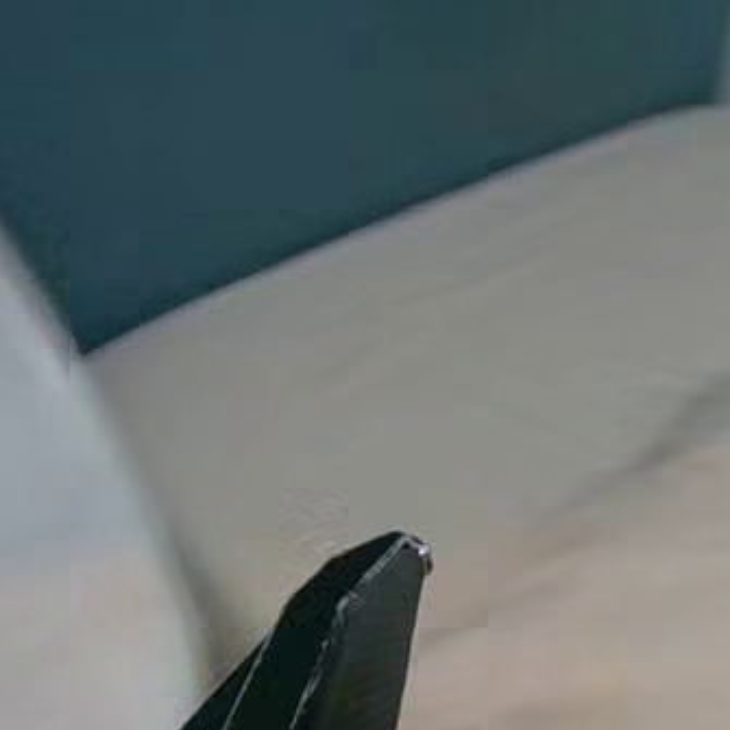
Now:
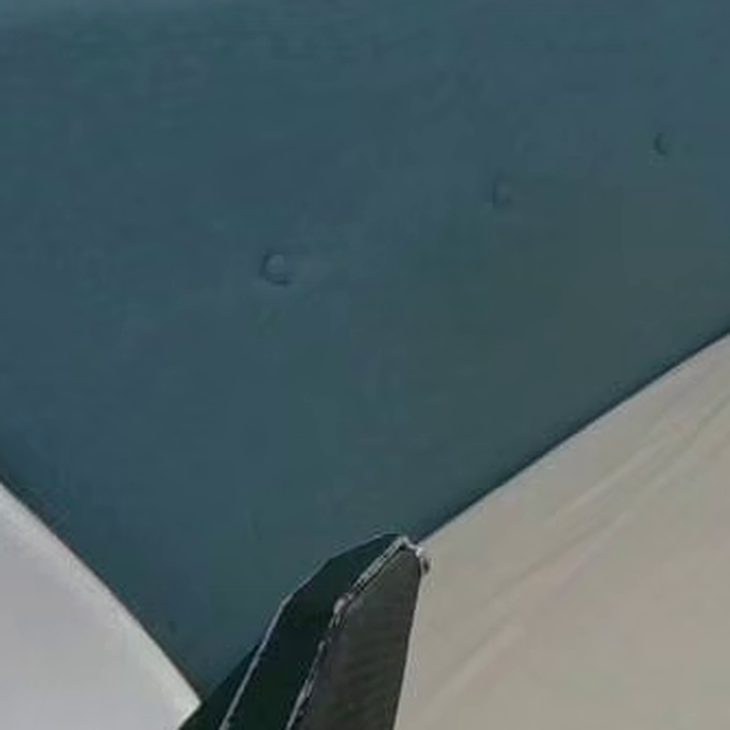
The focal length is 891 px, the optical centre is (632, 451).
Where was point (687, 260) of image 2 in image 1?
[635, 15]
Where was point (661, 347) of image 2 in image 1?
[593, 107]
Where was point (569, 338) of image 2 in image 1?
[506, 63]
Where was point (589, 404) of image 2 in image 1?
[513, 146]
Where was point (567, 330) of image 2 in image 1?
[505, 52]
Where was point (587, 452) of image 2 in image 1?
[506, 194]
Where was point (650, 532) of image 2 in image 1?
[570, 276]
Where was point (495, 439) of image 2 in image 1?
[412, 154]
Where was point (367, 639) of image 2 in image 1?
on the gripper
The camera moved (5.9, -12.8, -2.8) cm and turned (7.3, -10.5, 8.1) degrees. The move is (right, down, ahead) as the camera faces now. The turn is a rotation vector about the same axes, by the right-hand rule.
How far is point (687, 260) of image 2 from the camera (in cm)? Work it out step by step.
Match in image 1: (635, 15)
Lens distortion: small
Corrected for the turn = (635, 15) rotated by (-7.3, 10.5, -8.1) degrees = (744, 137)
Parallax in y = 137 - 260 = -123 px
Pixels from centre = 137 - 451 = -314 px
Depth = (focal length × move down - pixels from centre × move ahead) / parallax = (891 × (-12.8) - (-314) × (-2.8)) / (-123) = (-11404.8 - 879.2) / (-123) = -12284 / (-123) = 99.9 cm
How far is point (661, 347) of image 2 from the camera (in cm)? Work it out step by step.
Match in image 1: (593, 107)
Lens distortion: small
Corrected for the turn = (593, 107) rotated by (-7.3, 10.5, -8.1) degrees = (716, 228)
Parallax in y = 228 - 347 = -119 px
Pixels from centre = 228 - 451 = -223 px
Depth = (focal length × move down - pixels from centre × move ahead) / parallax = (891 × (-12.8) - (-223) × (-2.8)) / (-119) = (-11404.8 - 624.4) / (-119) = -12029.2 / (-119) = 101.1 cm
